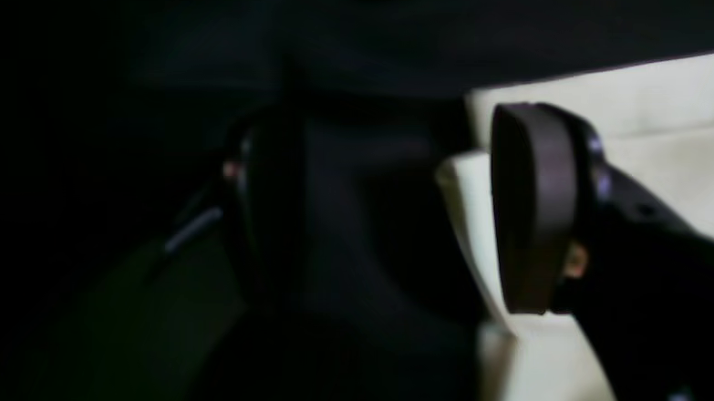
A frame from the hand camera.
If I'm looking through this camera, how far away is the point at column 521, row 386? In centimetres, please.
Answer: 19.2 centimetres
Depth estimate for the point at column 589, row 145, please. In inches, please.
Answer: 3.2 inches
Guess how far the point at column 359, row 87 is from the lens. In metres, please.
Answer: 0.218 metres
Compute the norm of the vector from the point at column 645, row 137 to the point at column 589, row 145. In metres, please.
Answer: 0.113 metres
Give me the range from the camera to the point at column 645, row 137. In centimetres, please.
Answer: 17.1 centimetres
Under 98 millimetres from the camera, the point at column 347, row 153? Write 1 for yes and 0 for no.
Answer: 0
